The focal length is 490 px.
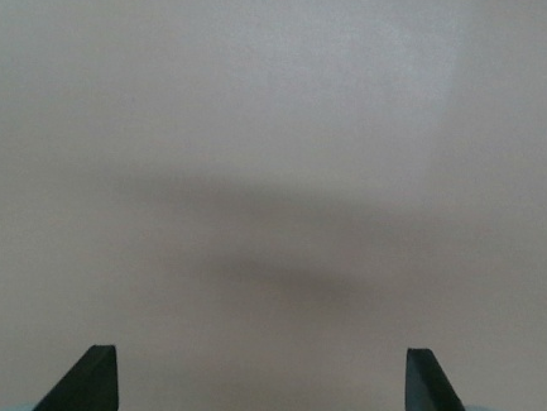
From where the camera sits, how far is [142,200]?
52.0 cm

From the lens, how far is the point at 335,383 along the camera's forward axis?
1.788 feet

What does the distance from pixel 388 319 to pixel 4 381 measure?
0.435 m

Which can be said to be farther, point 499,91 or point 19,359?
point 19,359

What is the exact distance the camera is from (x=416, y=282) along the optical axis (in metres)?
0.516

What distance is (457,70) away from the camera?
46.9 cm

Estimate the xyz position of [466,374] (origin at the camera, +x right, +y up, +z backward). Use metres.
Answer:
(0.210, -0.184, -0.533)

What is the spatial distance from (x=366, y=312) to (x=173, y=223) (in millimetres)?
226

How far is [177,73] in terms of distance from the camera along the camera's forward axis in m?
0.491

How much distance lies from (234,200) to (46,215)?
20.3 cm

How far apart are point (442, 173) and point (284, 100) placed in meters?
0.177

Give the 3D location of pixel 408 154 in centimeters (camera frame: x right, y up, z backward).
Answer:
(13.7, 5.1, -49.0)

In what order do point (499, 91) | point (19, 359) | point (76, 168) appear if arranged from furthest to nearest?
1. point (19, 359)
2. point (76, 168)
3. point (499, 91)

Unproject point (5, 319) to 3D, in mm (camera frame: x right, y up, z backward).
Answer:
(-295, -125, -559)

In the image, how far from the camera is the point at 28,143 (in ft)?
1.697

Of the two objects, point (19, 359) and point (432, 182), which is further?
point (19, 359)

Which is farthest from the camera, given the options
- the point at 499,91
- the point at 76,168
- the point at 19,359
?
the point at 19,359

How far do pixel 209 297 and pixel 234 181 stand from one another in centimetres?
13.0

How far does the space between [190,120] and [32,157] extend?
17.3 centimetres

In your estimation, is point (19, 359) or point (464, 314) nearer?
point (464, 314)

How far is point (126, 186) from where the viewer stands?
0.519m

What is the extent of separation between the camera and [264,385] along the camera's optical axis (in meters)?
0.551

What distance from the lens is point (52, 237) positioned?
1.758 feet
